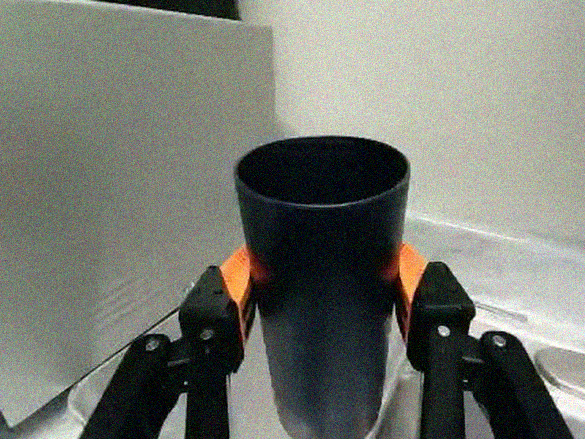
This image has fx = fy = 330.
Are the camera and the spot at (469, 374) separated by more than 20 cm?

no

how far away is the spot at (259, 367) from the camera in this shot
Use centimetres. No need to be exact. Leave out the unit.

35

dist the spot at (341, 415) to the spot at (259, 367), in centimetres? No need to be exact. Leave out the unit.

21

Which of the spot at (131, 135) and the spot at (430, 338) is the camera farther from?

spot at (131, 135)

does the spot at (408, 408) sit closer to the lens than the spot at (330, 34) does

yes

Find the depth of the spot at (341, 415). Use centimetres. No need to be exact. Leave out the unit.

16

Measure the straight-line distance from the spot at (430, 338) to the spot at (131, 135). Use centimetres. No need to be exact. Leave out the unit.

27

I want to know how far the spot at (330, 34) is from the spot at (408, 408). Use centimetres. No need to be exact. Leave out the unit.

44

